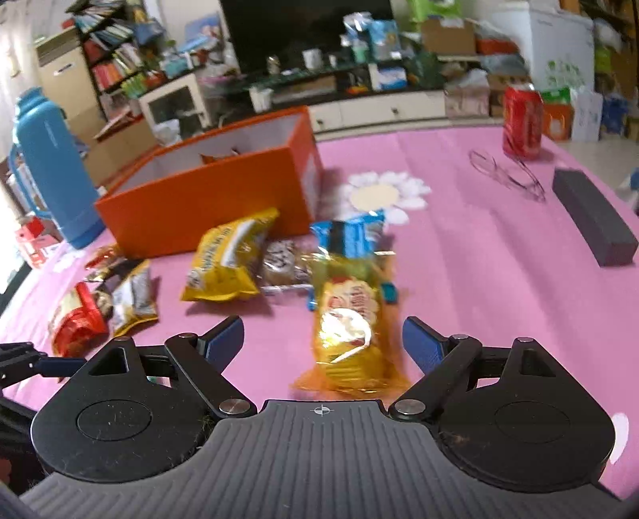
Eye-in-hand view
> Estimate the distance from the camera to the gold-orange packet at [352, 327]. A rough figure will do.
0.17m.
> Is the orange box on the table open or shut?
The orange box is open at the top.
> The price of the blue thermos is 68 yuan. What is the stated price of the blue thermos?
68 yuan
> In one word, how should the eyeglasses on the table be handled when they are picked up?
Gently
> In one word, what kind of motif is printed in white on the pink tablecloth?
Flower
